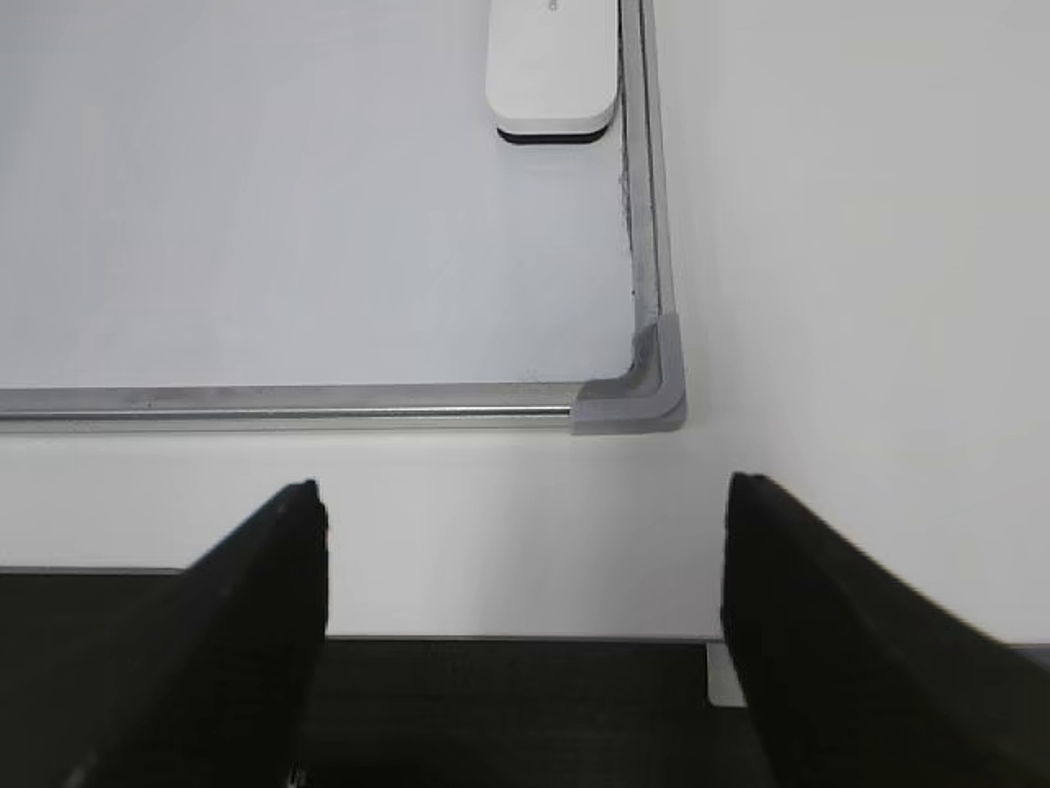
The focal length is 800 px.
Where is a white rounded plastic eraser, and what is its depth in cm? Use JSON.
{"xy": [552, 82], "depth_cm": 38.8}
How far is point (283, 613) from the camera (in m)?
0.101
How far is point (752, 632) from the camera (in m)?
0.107
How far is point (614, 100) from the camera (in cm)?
38.3
